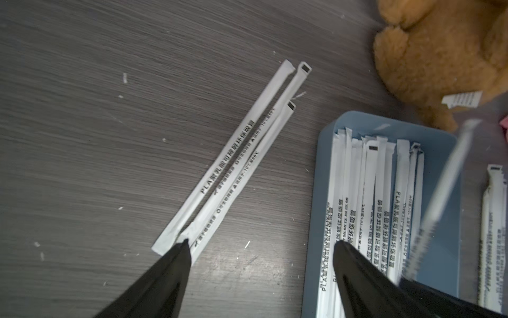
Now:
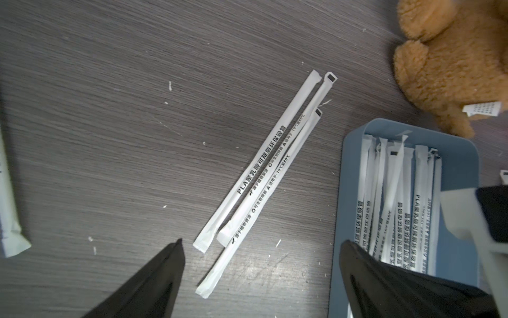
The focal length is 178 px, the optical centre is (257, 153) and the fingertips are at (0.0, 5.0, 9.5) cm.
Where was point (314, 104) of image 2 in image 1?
[286, 97]
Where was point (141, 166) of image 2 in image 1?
[93, 165]
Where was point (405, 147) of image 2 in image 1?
[386, 142]
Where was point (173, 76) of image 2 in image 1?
[128, 67]
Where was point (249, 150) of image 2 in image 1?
[214, 147]
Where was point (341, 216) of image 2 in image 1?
[314, 216]
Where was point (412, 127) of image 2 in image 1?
[389, 120]
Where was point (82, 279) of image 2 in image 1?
[28, 287]
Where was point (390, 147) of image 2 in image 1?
[369, 142]
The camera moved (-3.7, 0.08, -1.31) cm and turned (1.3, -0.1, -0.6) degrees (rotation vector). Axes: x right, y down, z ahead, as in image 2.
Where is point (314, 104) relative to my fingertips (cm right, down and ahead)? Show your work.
Same point in image 1: (286, 97)
Lens distortion: small
With the camera's turn undone = (286, 97) rotated by (-1.3, 0.1, 0.6) degrees = (287, 102)
Shift in x = 287 - 314 = -27 px
Pixels from centre = 287 - 257 = 30 px
Depth = (focal length · move right - pixels from centre · move ahead) / shift = (178 · (-3.7) - 30 · (-1.31)) / (-27) = (-658.6 - (-39.3)) / (-27) = -619.3 / (-27) = 22.9 cm
Right of the camera ≈ 7.3 cm
Down from the camera ≈ -5.9 cm
From the fingertips = (right, down, depth) - fingertips = (7.3, -5.9, 22.9) - (0.0, 5.0, 9.5) = (7.3, -10.9, 13.4) cm
Between the fingers? no
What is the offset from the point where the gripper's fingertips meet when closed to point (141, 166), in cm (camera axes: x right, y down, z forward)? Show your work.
Same point in image 1: (93, 165)
Lens distortion: small
With the camera's turn undone = (93, 165) rotated by (-1.3, 0.1, 0.6) degrees = (93, 167)
Shift in x = 93 - 141 = -48 px
Pixels from centre = 93 - 257 = -164 px
Depth = (focal length · move right - pixels from centre · move ahead) / shift = (178 · (-3.7) - (-164) · (-1.31)) / (-48) = (-658.6 - 214.84) / (-48) = -873.44 / (-48) = 18.2 cm
Right of the camera ≈ -12.0 cm
Down from the camera ≈ 1.2 cm
From the fingertips = (right, down, depth) - fingertips = (-12.0, 1.2, 18.2) - (0.0, 5.0, 9.5) = (-12.0, -3.8, 8.7) cm
Between the fingers? no
